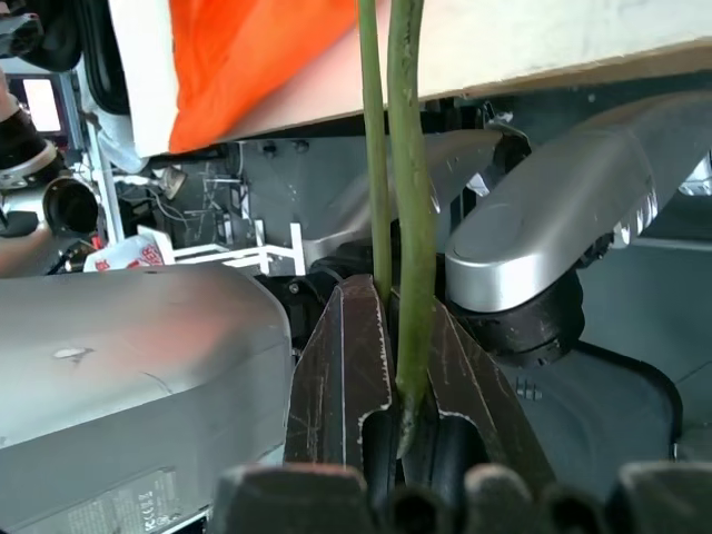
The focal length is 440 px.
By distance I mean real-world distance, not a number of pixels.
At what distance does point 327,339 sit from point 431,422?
0.020 meters

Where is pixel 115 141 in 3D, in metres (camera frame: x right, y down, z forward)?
(-0.615, -0.327, 1.140)

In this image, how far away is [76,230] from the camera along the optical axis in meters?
0.431

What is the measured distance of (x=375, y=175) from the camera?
0.280 ft

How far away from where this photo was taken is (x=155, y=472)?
0.694 feet

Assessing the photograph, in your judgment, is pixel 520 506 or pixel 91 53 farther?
pixel 91 53

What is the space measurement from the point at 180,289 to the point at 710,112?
1.494 ft

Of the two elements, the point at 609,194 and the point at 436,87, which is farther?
the point at 609,194

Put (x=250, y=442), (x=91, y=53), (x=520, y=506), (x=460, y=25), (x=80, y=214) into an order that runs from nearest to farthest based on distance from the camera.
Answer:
(x=520, y=506) < (x=460, y=25) < (x=250, y=442) < (x=80, y=214) < (x=91, y=53)

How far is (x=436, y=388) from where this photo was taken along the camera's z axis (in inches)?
2.44

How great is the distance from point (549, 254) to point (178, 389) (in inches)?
9.36

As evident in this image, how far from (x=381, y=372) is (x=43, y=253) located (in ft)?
1.500

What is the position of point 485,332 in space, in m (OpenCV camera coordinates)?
(0.097, 0.047, 0.314)

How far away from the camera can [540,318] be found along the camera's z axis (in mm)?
299

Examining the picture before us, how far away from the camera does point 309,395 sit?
62 millimetres

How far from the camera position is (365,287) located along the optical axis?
0.081m

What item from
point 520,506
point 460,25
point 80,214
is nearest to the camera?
point 520,506

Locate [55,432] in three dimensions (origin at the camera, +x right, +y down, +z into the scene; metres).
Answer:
(-0.124, 0.070, 0.183)

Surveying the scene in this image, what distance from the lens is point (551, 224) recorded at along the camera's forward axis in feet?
0.954

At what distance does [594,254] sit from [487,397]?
0.303m

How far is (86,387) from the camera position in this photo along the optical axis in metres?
0.197

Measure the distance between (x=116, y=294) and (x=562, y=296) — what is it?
0.291 meters

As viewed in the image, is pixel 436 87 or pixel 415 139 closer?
pixel 415 139
